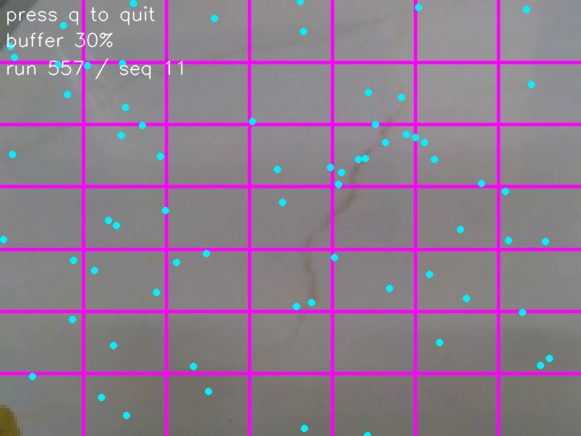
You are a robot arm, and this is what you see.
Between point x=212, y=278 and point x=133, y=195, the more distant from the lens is point x=133, y=195.
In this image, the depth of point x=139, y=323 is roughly 18.8 centimetres.
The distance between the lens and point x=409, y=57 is 24.4 centimetres.
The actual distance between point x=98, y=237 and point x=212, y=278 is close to 5.1 centimetres.
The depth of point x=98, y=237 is 21.6 centimetres.
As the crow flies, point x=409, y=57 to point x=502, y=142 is 6.2 centimetres.
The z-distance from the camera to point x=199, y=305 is 18.8 centimetres.
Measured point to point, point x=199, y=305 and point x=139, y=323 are 1.9 centimetres apart.
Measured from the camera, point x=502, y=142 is 20.4 centimetres away.
